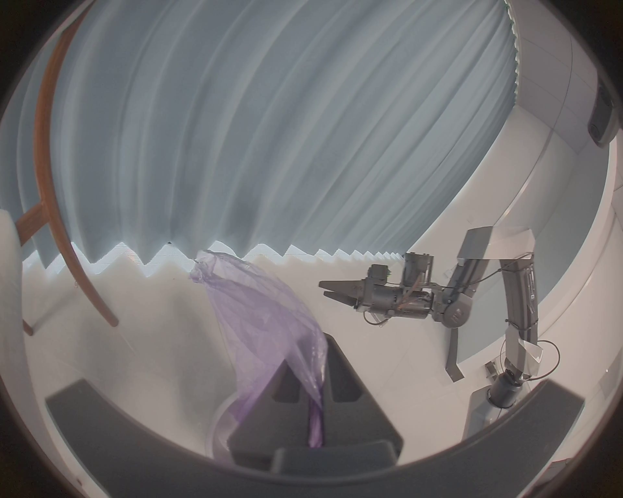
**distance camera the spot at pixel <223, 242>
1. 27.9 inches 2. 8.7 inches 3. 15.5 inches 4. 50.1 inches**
1.

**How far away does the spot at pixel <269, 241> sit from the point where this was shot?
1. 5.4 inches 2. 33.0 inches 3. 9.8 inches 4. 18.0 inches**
2.

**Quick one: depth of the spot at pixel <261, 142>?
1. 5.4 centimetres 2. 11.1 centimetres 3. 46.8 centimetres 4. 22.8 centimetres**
3.

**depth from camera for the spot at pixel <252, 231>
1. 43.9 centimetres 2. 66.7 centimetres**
2.

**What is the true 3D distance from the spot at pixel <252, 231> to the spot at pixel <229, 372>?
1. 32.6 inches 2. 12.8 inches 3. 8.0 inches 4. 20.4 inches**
4.

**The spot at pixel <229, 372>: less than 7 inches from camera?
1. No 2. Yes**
1.

